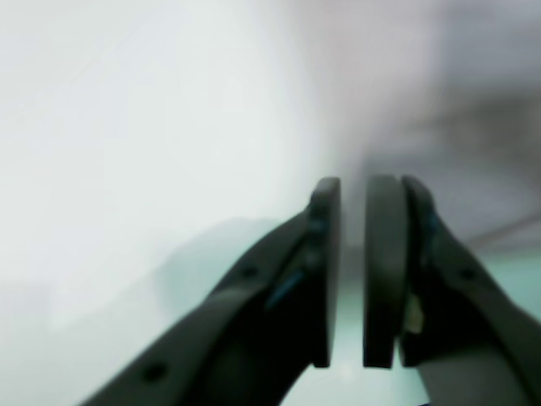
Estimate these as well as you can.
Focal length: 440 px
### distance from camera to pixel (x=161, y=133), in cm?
That's 17.1 cm.

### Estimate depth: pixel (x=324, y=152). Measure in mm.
About 178 mm from the camera.

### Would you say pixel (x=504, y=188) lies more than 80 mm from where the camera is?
yes

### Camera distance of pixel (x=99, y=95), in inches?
Approximately 6.6 in.

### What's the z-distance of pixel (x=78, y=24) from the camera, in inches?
Roughly 6.5 in.

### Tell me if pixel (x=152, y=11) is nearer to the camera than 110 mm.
no

